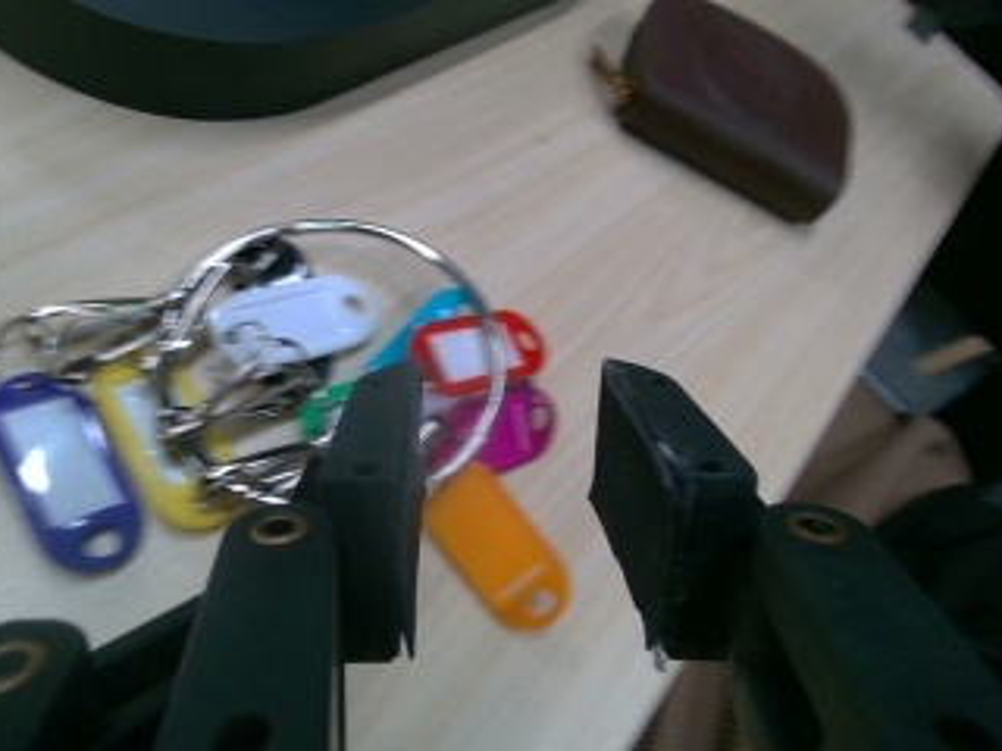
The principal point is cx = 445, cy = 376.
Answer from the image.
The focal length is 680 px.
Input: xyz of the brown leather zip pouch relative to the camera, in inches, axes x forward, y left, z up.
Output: (10.7, -4.5, 4.3)
